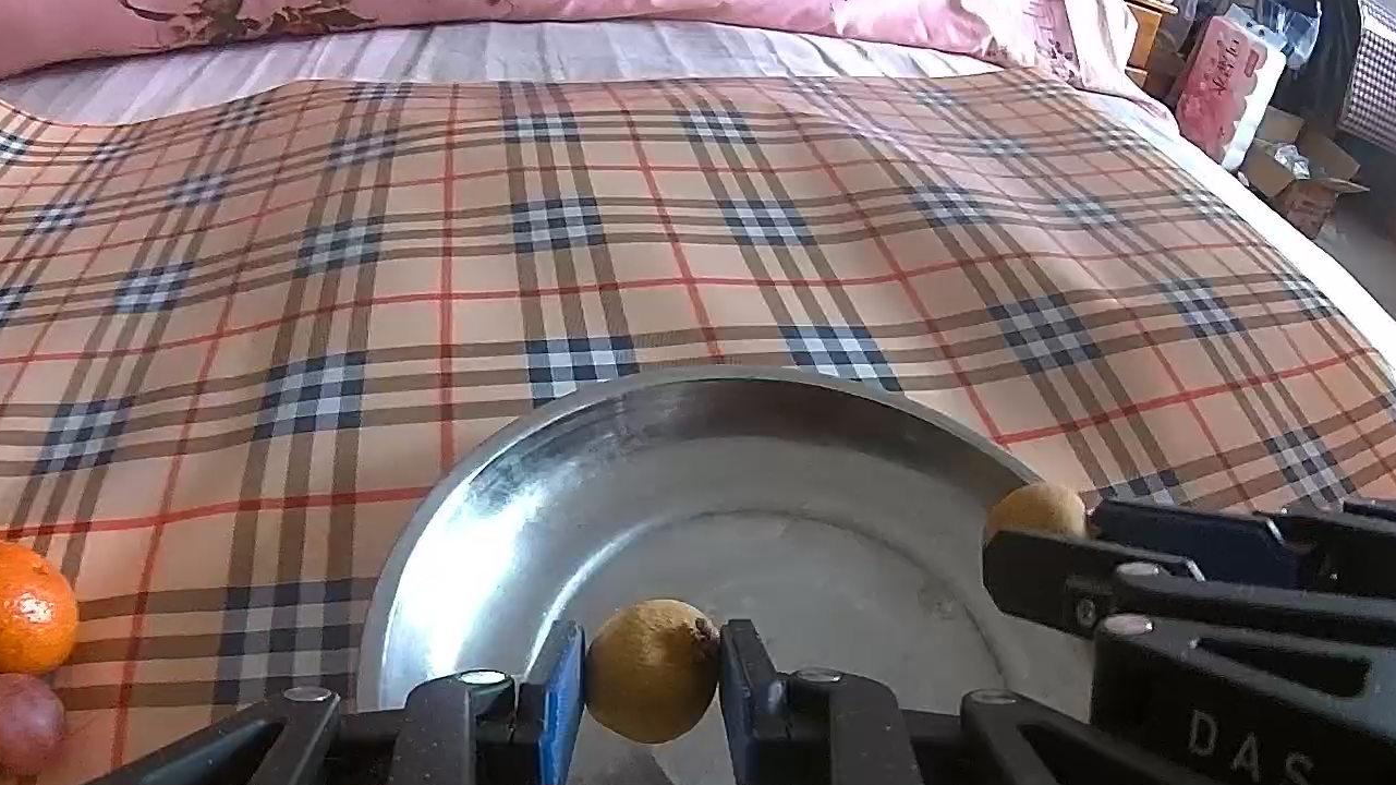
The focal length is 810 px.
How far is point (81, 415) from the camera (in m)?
0.263
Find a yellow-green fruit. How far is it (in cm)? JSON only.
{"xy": [1036, 505], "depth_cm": 16.5}
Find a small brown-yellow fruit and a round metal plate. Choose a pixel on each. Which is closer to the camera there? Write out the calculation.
Small brown-yellow fruit: pixel (655, 652), depth ≈ 13.8 cm
Round metal plate: pixel (818, 509), depth ≈ 25.7 cm
Comparison: 13.8 < 25.7
Answer: small brown-yellow fruit
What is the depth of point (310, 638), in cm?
20.7
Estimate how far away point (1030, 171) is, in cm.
45.2
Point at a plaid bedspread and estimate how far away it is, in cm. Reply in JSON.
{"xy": [195, 352], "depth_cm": 29.4}
